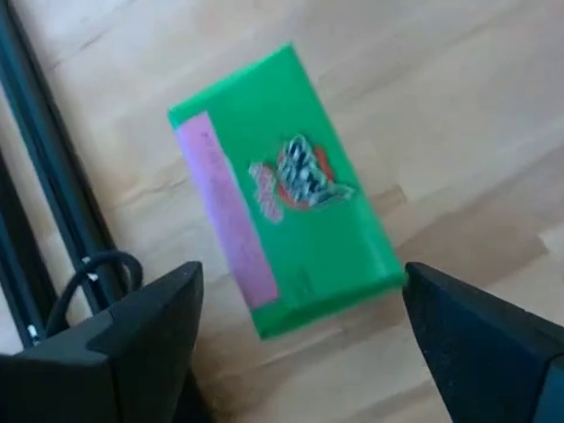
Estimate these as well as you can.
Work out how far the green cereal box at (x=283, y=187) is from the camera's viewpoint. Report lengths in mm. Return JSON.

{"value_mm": 110}

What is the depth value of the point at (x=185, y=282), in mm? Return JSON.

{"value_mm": 87}

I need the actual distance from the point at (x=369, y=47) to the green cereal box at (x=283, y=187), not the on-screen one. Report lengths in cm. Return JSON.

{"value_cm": 14.3}

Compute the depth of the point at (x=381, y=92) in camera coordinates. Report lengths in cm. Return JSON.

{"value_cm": 21.1}

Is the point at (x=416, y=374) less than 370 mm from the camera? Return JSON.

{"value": true}

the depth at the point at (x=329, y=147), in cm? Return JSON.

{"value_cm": 10.7}

